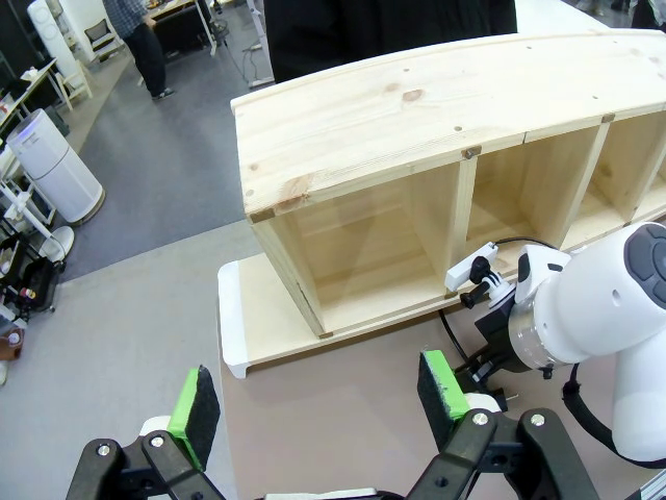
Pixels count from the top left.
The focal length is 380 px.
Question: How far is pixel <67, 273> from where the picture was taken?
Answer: 2.05 m

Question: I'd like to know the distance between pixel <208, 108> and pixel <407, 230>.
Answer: 2.72 m

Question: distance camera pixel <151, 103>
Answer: 3.16 m

